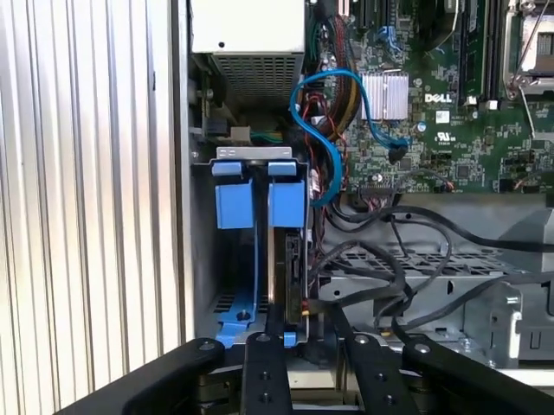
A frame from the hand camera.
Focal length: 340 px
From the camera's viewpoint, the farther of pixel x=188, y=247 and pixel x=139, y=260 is pixel x=139, y=260.
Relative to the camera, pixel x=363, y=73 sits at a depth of 0.32 metres.
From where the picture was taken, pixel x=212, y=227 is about 0.26 metres away.
